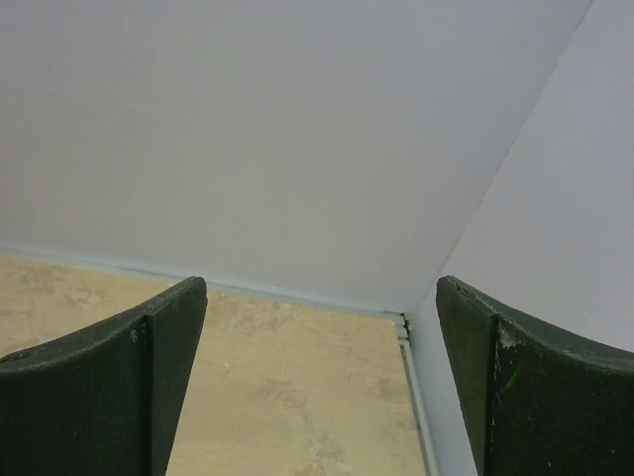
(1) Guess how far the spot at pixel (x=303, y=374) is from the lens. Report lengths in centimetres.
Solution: 59.1 cm
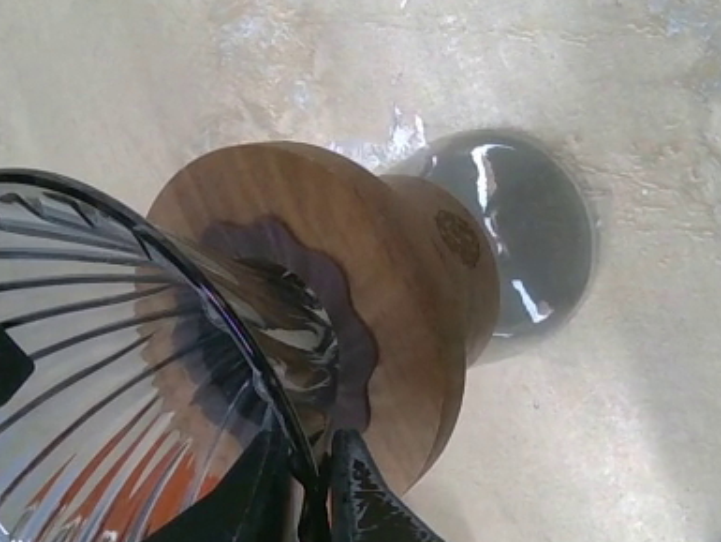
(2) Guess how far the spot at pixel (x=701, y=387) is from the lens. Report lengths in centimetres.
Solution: 26.7 cm
